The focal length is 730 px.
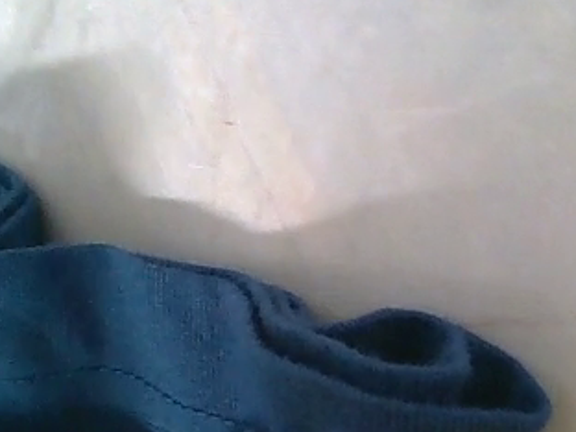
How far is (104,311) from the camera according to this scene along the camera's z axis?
100mm

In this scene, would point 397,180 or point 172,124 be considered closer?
point 397,180

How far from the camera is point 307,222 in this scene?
0.298 feet

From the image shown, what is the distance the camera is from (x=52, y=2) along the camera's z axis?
11.7cm

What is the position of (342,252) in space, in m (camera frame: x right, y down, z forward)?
(0.007, 0.004, 0.088)

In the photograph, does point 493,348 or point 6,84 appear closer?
point 493,348

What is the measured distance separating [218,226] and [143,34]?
0.029 meters

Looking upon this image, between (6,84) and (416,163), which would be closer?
(416,163)

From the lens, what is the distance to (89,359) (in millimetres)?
101

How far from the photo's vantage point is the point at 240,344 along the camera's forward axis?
0.276 ft

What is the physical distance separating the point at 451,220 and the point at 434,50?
0.058 ft

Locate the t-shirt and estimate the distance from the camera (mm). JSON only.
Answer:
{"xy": [45, 401], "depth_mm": 104}

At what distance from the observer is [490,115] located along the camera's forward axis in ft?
0.241

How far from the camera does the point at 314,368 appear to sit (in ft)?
0.247

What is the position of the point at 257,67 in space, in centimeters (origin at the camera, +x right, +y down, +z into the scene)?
(-0.4, -1.8, 9.2)

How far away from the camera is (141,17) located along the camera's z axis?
0.343 feet
